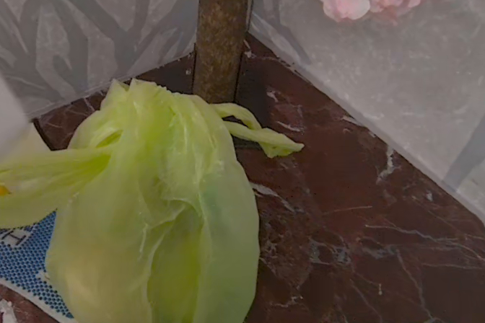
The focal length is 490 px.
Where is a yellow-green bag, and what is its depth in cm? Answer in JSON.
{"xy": [154, 235], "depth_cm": 35.3}
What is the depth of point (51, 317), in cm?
44.5
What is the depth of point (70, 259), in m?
0.384
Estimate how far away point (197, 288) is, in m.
0.373
